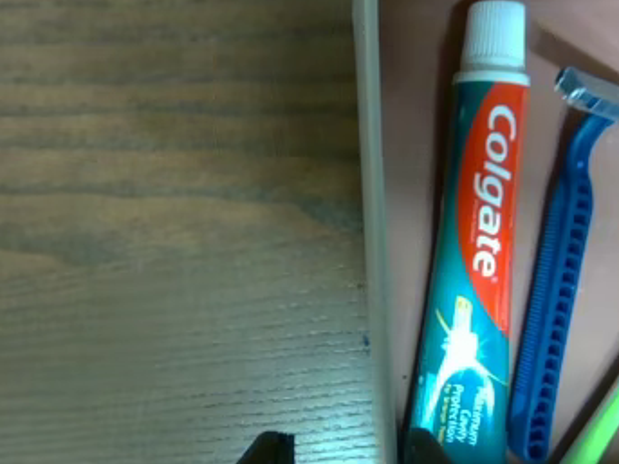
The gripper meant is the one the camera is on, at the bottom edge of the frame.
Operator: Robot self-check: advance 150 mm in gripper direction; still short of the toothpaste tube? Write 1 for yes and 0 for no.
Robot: 0
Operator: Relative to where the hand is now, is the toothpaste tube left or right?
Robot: right
